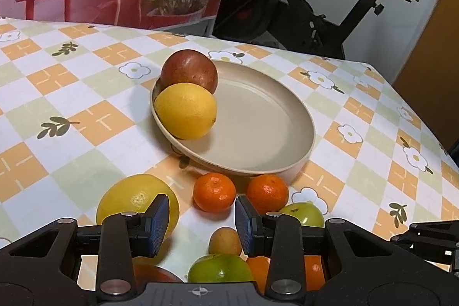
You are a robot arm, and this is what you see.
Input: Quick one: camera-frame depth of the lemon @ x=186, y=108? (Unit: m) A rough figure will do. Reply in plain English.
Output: Looking through the camera, the lemon @ x=186, y=108 is about 0.27 meters away.
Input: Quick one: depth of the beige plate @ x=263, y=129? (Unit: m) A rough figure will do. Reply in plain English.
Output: Looking through the camera, the beige plate @ x=263, y=129 is about 0.34 meters away.
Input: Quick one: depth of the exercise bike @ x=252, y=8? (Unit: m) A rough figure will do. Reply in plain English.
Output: Looking through the camera, the exercise bike @ x=252, y=8 is about 1.32 meters away.
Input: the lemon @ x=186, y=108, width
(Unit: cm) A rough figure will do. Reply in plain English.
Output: The lemon @ x=186, y=108 is approximately 6 centimeters in width.
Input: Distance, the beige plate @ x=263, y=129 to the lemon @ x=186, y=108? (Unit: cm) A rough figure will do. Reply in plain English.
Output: The estimated distance from the lemon @ x=186, y=108 to the beige plate @ x=263, y=129 is 11 centimeters.
